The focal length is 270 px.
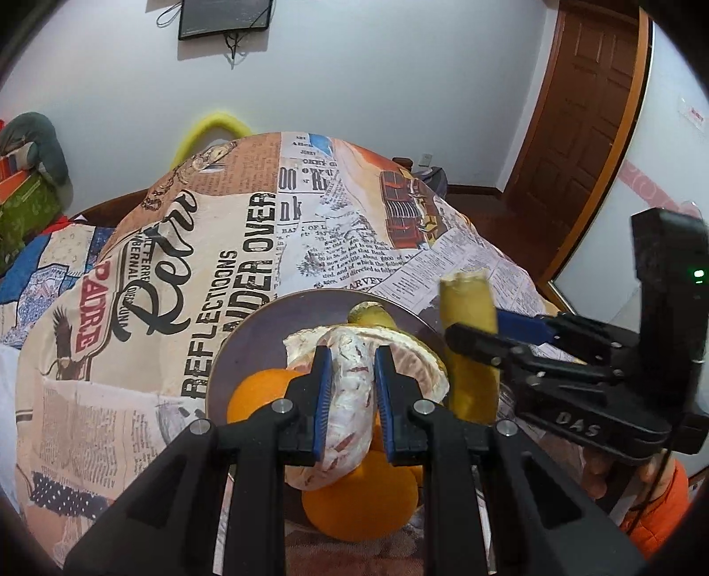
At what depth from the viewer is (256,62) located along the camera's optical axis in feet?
2.800

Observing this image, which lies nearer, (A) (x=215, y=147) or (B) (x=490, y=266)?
(B) (x=490, y=266)

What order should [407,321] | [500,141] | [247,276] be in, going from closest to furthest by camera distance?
[407,321], [247,276], [500,141]

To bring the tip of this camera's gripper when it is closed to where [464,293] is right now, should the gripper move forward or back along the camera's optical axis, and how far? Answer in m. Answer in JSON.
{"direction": "forward", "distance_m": 0.029}

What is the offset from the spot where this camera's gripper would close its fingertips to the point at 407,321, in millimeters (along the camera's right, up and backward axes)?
(45, 4, -103)

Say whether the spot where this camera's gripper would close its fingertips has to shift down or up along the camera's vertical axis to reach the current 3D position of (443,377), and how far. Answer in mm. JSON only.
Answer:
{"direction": "down", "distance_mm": 20}

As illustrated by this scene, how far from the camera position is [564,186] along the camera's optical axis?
143.6 cm

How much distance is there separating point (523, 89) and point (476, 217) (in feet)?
3.830

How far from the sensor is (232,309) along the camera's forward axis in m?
0.237

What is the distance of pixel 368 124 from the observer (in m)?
1.316

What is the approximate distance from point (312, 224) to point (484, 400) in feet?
1.036

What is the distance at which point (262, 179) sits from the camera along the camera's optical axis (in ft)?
1.340

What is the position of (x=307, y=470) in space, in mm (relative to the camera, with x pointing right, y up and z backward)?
(-18, -72, -88)

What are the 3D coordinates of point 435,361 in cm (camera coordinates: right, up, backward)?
(4.8, -4.5, -15.5)

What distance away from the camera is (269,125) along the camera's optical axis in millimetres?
1119

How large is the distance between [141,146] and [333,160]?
1.126m

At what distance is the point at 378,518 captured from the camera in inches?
3.71

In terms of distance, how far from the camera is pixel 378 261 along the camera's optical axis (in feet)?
1.028

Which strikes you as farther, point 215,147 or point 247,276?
point 215,147

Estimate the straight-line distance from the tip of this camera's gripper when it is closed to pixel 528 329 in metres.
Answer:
0.119

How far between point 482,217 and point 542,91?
3.907 feet

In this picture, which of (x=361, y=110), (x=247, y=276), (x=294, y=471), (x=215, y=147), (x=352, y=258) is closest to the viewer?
(x=294, y=471)

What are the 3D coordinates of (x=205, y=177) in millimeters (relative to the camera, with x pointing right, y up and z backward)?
(-252, 184, -385)

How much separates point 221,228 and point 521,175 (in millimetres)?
2237

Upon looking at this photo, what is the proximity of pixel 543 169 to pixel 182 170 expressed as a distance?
219.9 cm

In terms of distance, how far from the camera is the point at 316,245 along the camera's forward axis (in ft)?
1.132
